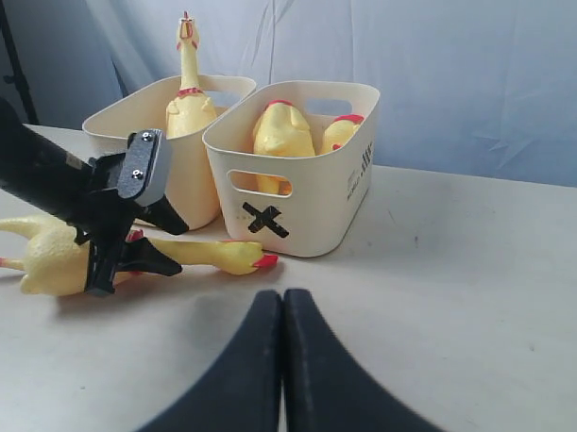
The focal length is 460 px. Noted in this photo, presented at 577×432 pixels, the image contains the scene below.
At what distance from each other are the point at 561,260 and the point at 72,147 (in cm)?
84.0

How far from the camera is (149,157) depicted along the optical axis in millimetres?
391

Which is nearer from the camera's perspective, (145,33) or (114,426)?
(114,426)

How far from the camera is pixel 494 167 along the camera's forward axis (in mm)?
805

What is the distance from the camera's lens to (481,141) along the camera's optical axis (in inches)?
30.98

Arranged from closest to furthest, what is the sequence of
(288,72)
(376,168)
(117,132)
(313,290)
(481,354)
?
1. (481,354)
2. (313,290)
3. (117,132)
4. (376,168)
5. (288,72)

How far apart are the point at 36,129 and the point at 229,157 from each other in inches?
27.91

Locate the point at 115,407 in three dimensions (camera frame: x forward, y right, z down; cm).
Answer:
(41.9, -15.3, 16.9)

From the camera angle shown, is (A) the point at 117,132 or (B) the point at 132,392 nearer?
(B) the point at 132,392

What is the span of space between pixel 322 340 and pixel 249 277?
1.519 feet

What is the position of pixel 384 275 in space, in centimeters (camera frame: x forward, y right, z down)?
(53.5, 11.0, 6.8)

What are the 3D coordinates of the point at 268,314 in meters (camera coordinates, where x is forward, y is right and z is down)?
(0.101, -0.004, 0.021)

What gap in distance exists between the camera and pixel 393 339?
1.510 ft

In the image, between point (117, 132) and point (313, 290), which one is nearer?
point (313, 290)

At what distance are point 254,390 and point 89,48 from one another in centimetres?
117.3

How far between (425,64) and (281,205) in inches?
15.74

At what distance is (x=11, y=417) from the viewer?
419 mm

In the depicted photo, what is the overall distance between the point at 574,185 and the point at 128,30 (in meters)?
0.908

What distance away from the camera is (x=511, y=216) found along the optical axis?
0.613 meters

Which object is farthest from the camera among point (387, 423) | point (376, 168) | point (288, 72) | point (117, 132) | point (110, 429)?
point (288, 72)

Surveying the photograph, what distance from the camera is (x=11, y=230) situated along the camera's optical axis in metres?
0.538

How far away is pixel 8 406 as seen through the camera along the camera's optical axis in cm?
42.9

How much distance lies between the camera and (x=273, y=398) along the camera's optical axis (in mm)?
74
